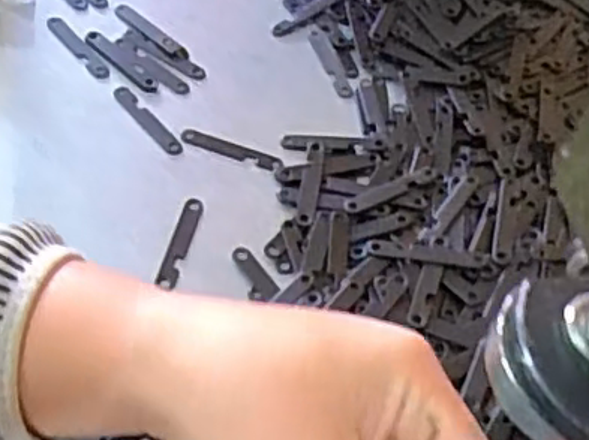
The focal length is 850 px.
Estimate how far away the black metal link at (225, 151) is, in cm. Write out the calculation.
Edges: (180, 134), (284, 168)
Real size ≈ 5.3 cm
Size in pixels = √((284 - 180)² + (168 - 134)²) = 109 px
Depth = focal length · real size / size in pixels = 850 · 5.3 / 109 = 41.3 cm
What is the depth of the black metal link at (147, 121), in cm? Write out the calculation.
Edges: (114, 89), (180, 155)
Real size ≈ 4.6 cm
Size in pixels = √((180 - 114)² + (155 - 89)²) = 93 px
Depth = focal length · real size / size in pixels = 850 · 4.6 / 93 = 42.0 cm
